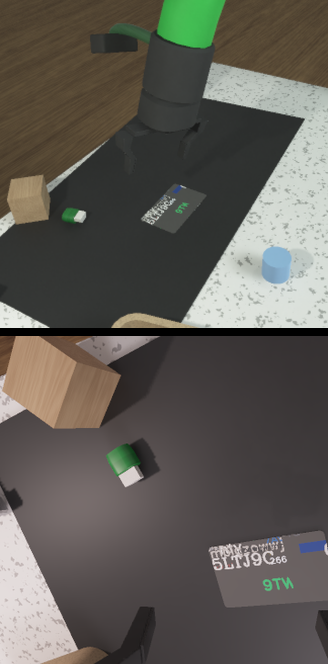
Determine whether the block near (59, 382) is positioned farther from the camera than the plug near (125, 465). (yes/no)
no
how much farther is pixel (238, 636) compared to pixel (192, 414)
[millimetres] No need to be exact. Spell it out.
thirty millimetres
How much distance separates the camera from the card near (274, 570) in millimetres? No need to be exact. Spell it out.
one hundred ninety-two millimetres
Guess how far pixel (145, 486) is from the lens. [millimetres] No need to be exact. Spell it out.
two hundred twenty-three millimetres
Which is the more faraway one, pixel (175, 619) or pixel (66, 415)?
pixel (175, 619)
